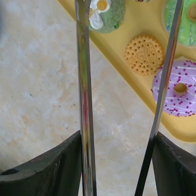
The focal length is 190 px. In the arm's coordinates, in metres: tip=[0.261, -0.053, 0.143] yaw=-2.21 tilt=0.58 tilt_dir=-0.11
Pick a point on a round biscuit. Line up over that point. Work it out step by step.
Round biscuit: at (144, 54)
Where the gripper would land: (148, 88)
Error right in the image ~ -0.005 m
Error up in the image ~ 0.047 m
Image right, in the arm's axes = (cos(yaw), sin(yaw)) = (cos(-2.21), sin(-2.21)) = (-0.597, -0.803)
Image up, in the arm's axes = (-sin(yaw), cos(yaw)) = (0.803, -0.597)
Move = error right * image right + error up * image up = -0.005 * (-0.597, -0.803) + 0.047 * (0.803, -0.597) = (0.041, -0.024) m
Goal = tip + move = (0.261, -0.053) + (0.041, -0.024) = (0.302, -0.077) m
Length of the move = sqrt(0.041**2 + (-0.024)**2) = 0.048 m
Lined up before moving (within 0.02 m)? 0.048 >= 0.02, so no
